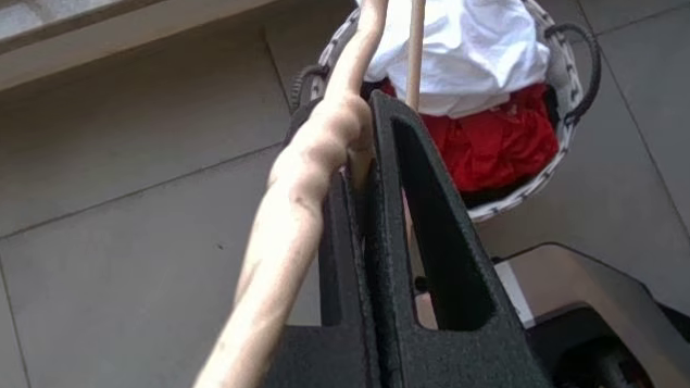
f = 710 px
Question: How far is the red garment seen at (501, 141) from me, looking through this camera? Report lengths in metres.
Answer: 1.005

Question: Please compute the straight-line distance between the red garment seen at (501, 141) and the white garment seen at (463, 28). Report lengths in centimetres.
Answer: 17.4

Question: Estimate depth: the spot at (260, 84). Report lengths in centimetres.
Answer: 139.1

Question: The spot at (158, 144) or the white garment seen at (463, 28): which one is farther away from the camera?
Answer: spot at (158, 144)

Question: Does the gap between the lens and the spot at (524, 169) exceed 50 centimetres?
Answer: yes

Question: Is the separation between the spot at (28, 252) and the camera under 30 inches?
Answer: no

